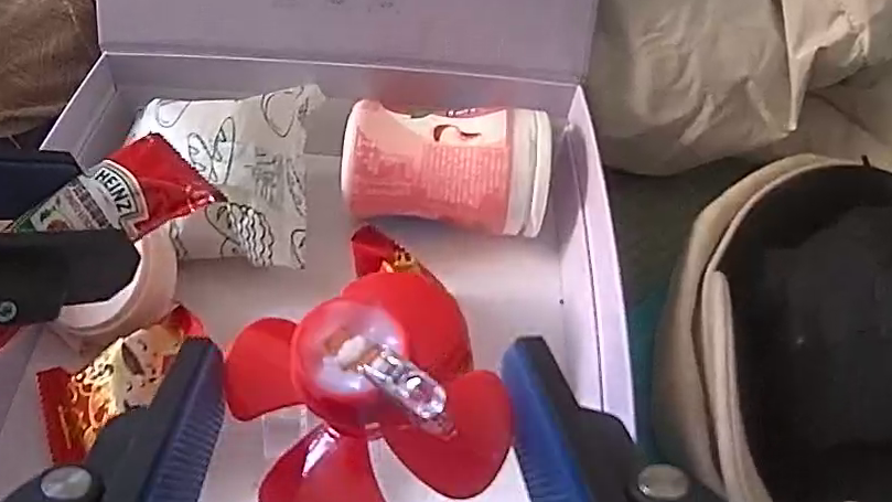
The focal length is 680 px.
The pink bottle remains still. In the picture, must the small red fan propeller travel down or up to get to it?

Up

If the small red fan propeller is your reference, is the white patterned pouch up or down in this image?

Up

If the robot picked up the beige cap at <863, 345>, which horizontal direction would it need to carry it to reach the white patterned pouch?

Left

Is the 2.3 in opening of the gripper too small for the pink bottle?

No

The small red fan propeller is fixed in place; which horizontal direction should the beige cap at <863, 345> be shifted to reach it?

Left

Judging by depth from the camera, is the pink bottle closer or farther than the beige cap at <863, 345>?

Farther

